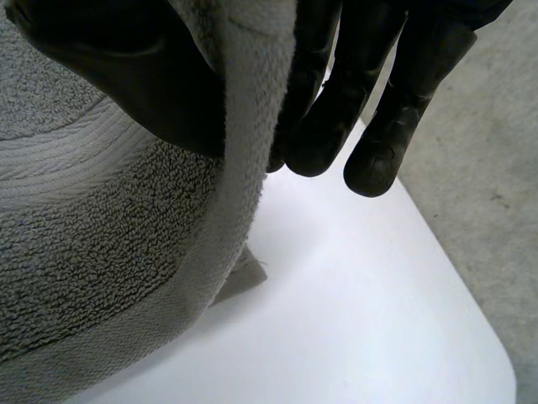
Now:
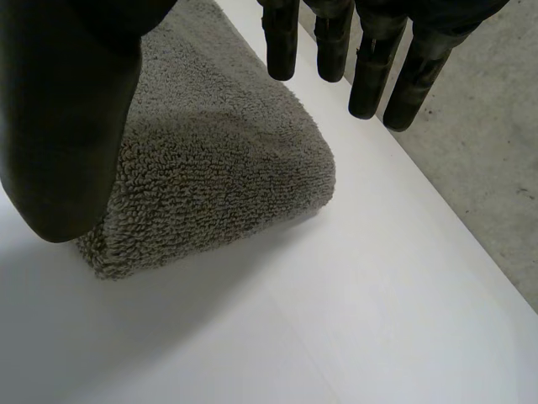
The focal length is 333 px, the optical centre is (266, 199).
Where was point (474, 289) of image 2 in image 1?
[407, 298]
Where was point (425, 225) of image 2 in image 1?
[364, 219]
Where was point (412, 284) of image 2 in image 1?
[297, 275]
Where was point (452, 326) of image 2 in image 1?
[344, 332]
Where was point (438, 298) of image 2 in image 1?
[336, 297]
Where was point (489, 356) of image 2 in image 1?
[392, 374]
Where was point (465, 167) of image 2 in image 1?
[437, 166]
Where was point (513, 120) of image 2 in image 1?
[493, 116]
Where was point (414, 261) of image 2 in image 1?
[316, 251]
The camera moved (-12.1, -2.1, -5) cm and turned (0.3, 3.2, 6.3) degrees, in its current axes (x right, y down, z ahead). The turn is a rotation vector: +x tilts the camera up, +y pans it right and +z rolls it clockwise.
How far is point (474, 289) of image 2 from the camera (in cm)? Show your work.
Same point in image 1: (407, 298)
Lens distortion: small
Corrected for the turn = (407, 298) rotated by (-0.3, -3.2, -6.3) degrees = (396, 283)
Disparity in x = 396 - 474 = -78 px
Pixels from centre = 396 - 266 = 130 px
Depth = (focal length * move right - pixels from centre * move ahead) / disparity = (333 * (-12.1) - 130 * (-5)) / (-78) = (-4029.3 - (-650)) / (-78) = -3379.3 / (-78) = 43.3 cm
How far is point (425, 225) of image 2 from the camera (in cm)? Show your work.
Same point in image 1: (364, 219)
Lens distortion: small
Corrected for the turn = (364, 219) rotated by (-0.3, -3.2, -6.3) degrees = (346, 211)
Disparity in x = 346 - 425 = -79 px
Pixels from centre = 346 - 266 = 80 px
Depth = (focal length * move right - pixels from centre * move ahead) / disparity = (333 * (-12.1) - 80 * (-5)) / (-79) = (-4029.3 - (-400)) / (-79) = -3629.3 / (-79) = 45.9 cm
